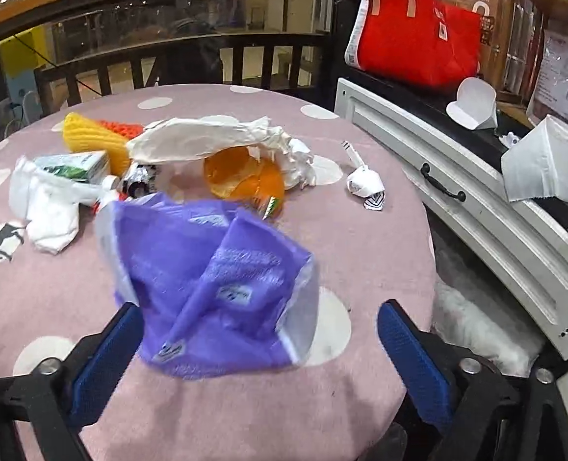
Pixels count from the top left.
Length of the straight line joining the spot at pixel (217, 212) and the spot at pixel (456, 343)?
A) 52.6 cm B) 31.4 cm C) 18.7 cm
A) 52.6 cm
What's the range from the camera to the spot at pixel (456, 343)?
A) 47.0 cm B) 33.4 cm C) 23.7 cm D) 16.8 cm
A) 47.0 cm
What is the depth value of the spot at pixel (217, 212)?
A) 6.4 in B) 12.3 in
A) 6.4 in
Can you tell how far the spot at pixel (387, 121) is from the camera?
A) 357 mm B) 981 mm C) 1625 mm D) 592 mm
D) 592 mm
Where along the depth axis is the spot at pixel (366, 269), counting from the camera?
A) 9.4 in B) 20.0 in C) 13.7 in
A) 9.4 in
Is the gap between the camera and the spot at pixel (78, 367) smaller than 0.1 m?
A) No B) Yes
B) Yes
